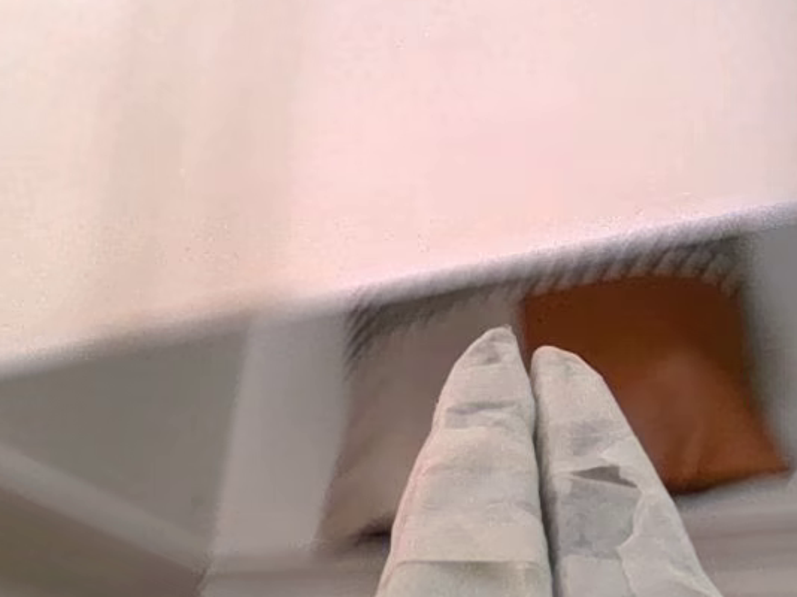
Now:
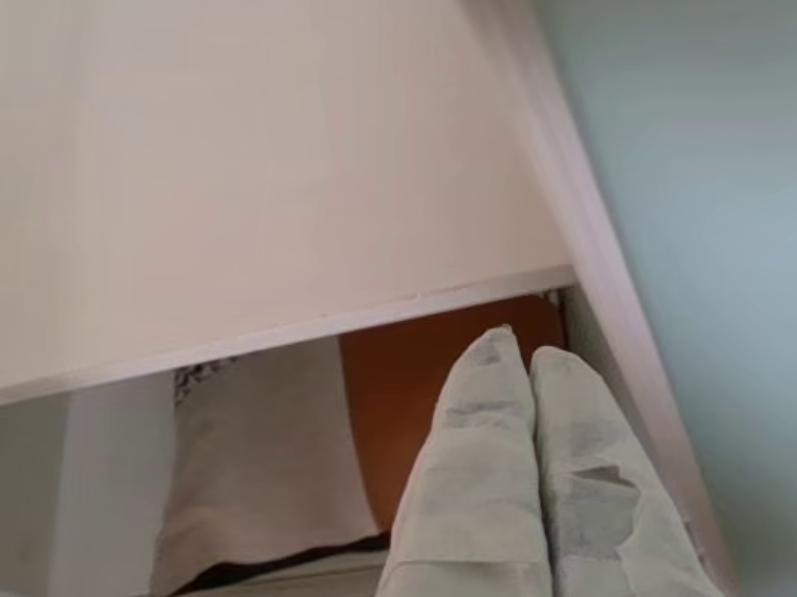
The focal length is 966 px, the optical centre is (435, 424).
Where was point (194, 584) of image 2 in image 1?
[356, 539]
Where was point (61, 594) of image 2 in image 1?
[226, 545]
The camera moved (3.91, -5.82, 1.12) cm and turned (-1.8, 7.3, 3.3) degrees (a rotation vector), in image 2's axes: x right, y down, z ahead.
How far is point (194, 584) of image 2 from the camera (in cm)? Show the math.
In image 1: (356, 539)
Lens distortion: small
With the camera's turn undone = (356, 539) rotated by (1.8, -7.3, -3.3) degrees = (237, 518)
Disparity in y = 518 − 584 = -66 px
Pixels from centre = 518 − 424 = 94 px
Depth = (focal length × move down − pixels from centre × move ahead) / disparity = (966 × (-5.82) − 94 × 1.12) / (-66) = (-5622.12 − 105.28) / (-66) = -5727.4 / (-66) = 86.8 cm
